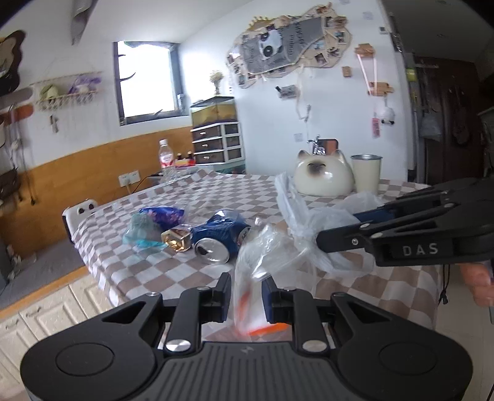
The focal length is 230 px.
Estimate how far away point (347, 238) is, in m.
0.153
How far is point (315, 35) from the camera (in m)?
0.927
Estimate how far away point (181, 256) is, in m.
0.369
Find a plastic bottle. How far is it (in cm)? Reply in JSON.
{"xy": [167, 158], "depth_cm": 90.4}
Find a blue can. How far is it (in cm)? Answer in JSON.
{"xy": [216, 240], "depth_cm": 31.3}
